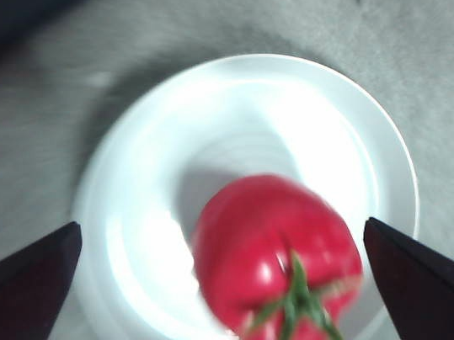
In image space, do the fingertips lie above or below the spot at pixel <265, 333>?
The fingertips appear above the spot at pixel <265, 333> in the image.

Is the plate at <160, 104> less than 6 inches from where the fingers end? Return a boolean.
True

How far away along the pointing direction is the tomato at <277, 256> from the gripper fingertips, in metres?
0.014 metres.

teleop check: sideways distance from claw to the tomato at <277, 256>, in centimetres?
Best guess: 1.9 centimetres right.

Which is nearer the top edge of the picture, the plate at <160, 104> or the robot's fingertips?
The plate at <160, 104> is nearer the top of the picture than the robot's fingertips.

